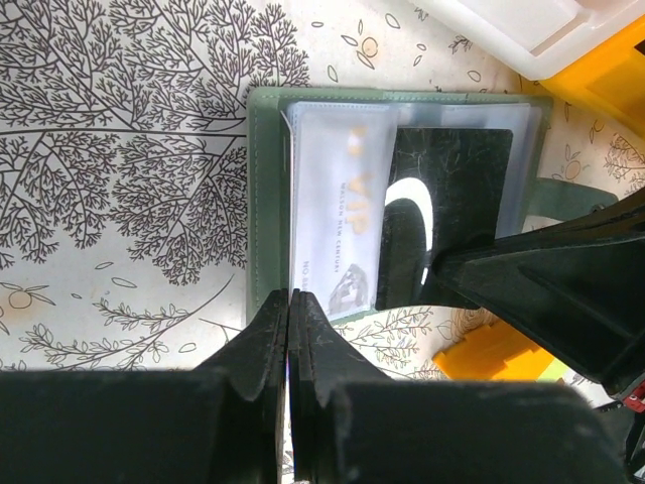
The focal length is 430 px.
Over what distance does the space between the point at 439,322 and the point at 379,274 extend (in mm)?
65

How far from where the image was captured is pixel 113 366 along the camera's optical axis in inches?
6.35

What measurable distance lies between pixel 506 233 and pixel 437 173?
63 millimetres

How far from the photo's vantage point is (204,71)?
14.6cm

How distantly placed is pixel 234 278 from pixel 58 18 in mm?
105

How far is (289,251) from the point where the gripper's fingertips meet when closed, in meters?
0.03

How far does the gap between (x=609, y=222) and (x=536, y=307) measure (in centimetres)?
4.6

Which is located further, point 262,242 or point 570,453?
point 262,242

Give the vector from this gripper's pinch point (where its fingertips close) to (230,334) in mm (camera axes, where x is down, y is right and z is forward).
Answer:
(19, -29, 33)

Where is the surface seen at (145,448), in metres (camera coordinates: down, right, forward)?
(0.014, -0.012, 0.028)

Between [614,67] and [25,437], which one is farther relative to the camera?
[614,67]

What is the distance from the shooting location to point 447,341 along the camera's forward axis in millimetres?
252

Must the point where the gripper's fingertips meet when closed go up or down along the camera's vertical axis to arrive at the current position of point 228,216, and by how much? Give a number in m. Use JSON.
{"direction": "up", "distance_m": 0.030}

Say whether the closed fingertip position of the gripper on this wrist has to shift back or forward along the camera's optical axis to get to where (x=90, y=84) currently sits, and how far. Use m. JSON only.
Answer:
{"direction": "back", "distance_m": 0.018}

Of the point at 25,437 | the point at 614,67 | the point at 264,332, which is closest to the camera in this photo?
the point at 25,437

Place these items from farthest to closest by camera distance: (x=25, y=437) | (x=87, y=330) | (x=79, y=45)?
(x=87, y=330) > (x=79, y=45) > (x=25, y=437)

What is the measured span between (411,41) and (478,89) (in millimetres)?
44

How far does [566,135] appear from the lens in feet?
0.81

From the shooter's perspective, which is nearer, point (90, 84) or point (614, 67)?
point (90, 84)

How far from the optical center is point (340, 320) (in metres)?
0.20

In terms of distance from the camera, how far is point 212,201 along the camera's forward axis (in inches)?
6.33

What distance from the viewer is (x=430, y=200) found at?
0.20 metres

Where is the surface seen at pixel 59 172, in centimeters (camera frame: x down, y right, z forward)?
(-2.2, -8.4, 13.4)

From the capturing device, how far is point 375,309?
21.0cm

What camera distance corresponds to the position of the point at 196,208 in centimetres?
15.8

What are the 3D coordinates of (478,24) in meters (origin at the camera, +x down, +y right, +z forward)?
(-0.076, 0.055, 0.155)

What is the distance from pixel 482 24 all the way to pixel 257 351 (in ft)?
0.45
